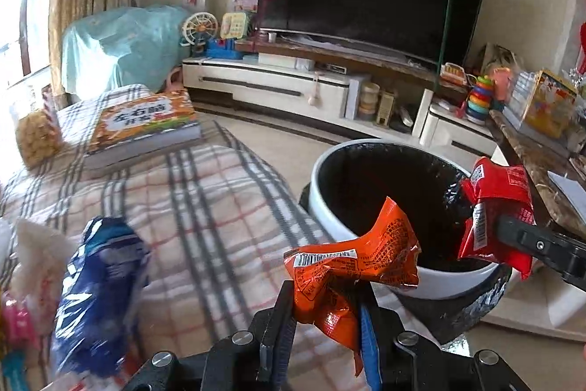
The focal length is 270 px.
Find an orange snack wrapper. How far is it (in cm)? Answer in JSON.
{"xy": [384, 256], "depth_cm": 9.6}
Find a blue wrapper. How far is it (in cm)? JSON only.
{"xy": [105, 278], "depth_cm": 10.4}
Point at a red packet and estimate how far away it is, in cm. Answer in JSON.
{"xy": [496, 191], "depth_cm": 15.5}
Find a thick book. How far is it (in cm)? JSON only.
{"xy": [137, 129], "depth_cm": 27.8}
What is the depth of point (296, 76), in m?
1.263
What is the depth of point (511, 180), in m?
0.158
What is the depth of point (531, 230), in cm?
13.4
